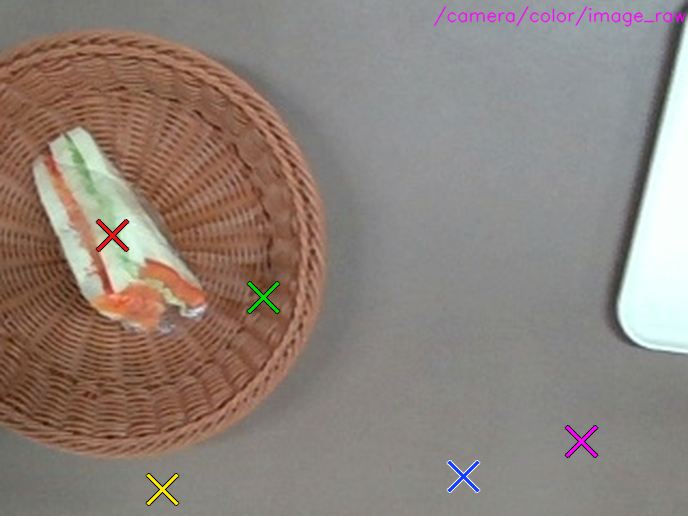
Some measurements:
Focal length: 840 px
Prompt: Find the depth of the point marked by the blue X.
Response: ~65.7 centimetres

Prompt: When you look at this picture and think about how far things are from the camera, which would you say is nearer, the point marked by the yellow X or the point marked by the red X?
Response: the point marked by the red X

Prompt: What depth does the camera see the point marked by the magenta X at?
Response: ~66.1 centimetres

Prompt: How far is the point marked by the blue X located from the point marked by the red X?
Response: ~33.8 centimetres

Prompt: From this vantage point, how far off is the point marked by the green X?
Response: ~59.2 centimetres

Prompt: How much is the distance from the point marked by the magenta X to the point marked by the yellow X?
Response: ~32.8 centimetres

